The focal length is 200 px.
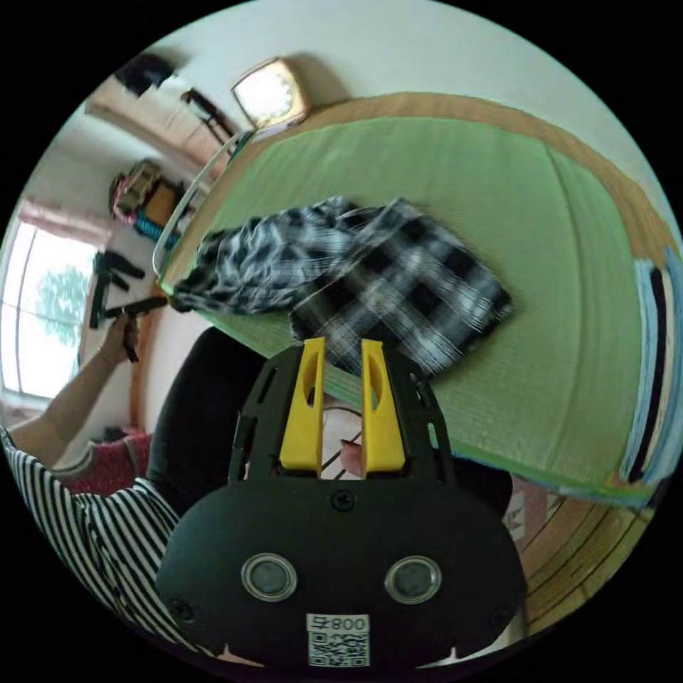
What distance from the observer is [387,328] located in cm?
24.1

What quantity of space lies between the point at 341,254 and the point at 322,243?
0.045 meters

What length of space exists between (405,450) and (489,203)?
379mm

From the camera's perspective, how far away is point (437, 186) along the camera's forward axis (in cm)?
25.0

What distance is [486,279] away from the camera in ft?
0.681

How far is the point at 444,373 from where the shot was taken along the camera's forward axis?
22.4 cm

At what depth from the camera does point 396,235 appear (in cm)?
25.3

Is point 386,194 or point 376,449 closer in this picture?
point 376,449

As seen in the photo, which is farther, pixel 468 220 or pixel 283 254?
pixel 283 254

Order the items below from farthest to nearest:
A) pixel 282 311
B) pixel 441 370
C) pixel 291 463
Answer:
pixel 282 311 → pixel 441 370 → pixel 291 463

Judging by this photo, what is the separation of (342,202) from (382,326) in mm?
234

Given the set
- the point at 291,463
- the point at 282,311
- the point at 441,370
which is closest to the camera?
the point at 291,463

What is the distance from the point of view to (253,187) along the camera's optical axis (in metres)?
0.436

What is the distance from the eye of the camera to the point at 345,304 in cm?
25.6

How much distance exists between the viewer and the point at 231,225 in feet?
1.429

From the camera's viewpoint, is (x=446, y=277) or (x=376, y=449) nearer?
(x=376, y=449)

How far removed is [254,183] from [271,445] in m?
0.695

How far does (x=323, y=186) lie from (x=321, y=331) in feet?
1.045

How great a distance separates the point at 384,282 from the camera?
25.0 cm

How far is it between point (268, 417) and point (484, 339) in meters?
0.250

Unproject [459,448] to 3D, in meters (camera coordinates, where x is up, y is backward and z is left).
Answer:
(-0.123, -0.205, -0.142)

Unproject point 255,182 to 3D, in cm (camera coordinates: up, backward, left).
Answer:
(49.7, -44.2, 26.8)

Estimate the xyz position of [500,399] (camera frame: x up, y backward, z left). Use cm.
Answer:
(-6.2, -19.5, -19.0)
